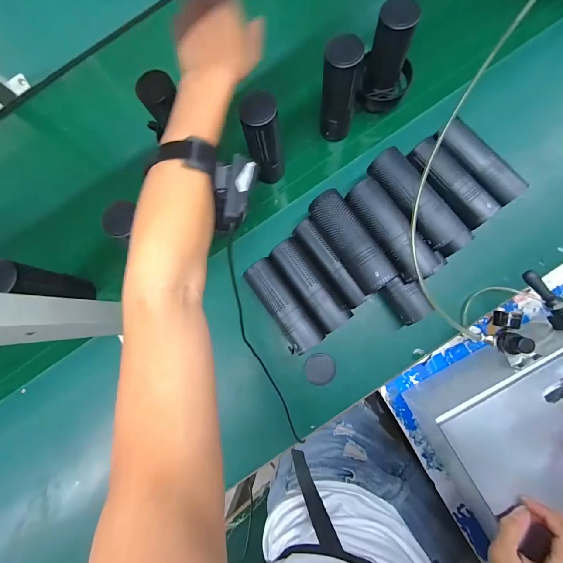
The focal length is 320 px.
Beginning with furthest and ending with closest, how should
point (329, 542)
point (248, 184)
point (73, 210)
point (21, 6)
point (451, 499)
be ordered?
point (21, 6) → point (73, 210) → point (451, 499) → point (329, 542) → point (248, 184)

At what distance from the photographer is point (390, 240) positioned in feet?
1.501

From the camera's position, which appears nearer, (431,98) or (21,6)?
(431,98)

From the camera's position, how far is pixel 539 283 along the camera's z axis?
436 millimetres

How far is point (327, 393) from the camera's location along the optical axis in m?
0.531

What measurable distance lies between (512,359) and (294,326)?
0.964ft

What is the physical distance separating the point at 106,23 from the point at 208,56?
0.954m

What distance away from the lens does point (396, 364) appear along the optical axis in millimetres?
532

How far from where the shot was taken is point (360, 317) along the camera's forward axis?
0.534m

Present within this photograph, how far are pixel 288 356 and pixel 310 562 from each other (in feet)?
0.873

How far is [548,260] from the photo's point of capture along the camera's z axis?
534 millimetres

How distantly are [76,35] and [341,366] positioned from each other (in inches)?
46.08

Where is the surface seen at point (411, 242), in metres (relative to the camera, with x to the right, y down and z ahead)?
(0.182, -0.055, 0.446)

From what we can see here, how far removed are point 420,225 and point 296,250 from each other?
7.38 inches

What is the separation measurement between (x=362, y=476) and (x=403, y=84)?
2.139ft

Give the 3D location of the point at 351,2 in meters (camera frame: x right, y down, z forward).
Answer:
(0.142, -0.561, 0.641)

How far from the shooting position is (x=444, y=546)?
51.6 cm

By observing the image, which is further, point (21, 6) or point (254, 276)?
point (21, 6)

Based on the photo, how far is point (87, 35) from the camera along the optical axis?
940mm

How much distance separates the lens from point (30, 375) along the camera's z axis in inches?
23.33

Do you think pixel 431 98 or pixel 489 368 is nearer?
pixel 489 368

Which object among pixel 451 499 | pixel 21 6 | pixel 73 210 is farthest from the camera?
pixel 21 6

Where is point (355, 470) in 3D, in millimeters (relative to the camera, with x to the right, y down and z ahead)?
(120, 305, 515)
